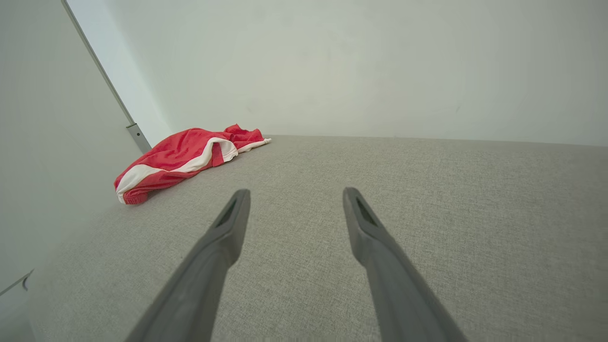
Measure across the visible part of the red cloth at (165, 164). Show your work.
Real span ≈ 26.3 cm
Edge pixels: (115, 188), (241, 128)
Span in pixels = sqrt((241 - 115)^2 + (188 - 128)^2) = 140 px
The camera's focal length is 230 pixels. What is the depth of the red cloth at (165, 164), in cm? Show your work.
Distance from the camera = focal length * real span / span in pixels = 230 * 26.3 / 140 = 43.2 cm
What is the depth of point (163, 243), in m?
0.289
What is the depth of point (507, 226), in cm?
18.7
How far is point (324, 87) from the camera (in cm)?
59.0
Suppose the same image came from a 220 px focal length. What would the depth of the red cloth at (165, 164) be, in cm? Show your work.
Distance from the camera = focal length * real span / span in pixels = 220 * 26.3 / 140 = 41.3 cm
